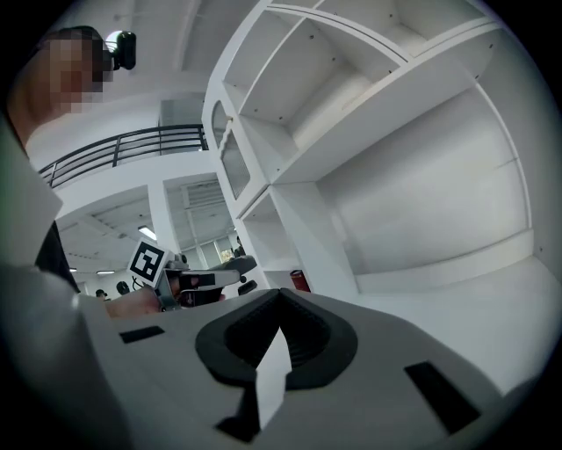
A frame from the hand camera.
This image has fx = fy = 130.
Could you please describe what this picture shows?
A wide-angle view from a gripper shows mostly empty white shelving on the right, with a person whose face is blurred and a device bearing a black-and-white marker on the left.

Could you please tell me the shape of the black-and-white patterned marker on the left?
It is square.

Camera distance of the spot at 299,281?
14.6 inches

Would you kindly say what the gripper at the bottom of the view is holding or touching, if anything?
The gripper doesn't appear to be holding any object that can be clearly seen.

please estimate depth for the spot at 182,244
169.1 inches

